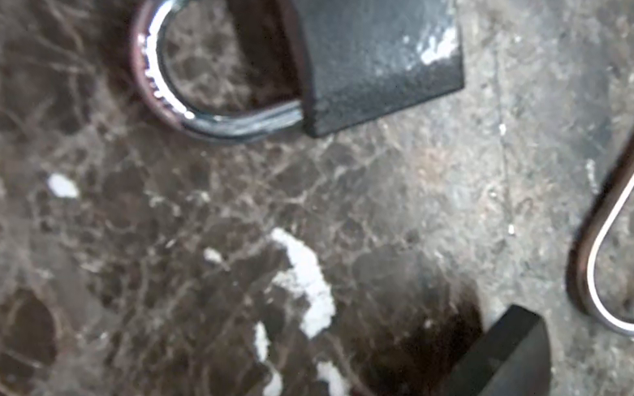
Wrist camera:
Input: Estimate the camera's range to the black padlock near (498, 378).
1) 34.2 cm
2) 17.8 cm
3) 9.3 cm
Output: 3
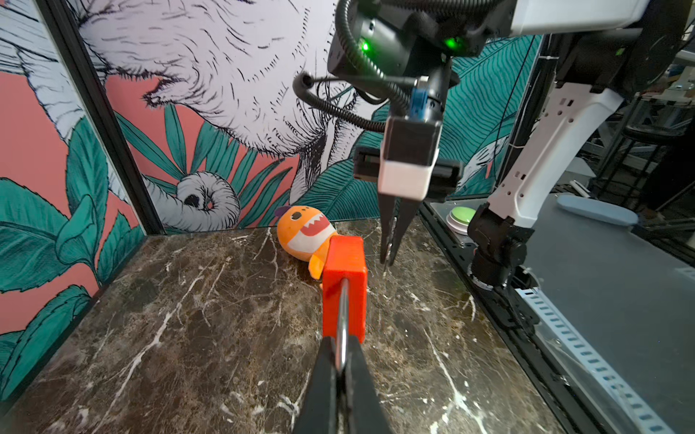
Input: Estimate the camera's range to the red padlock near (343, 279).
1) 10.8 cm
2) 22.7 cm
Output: 1
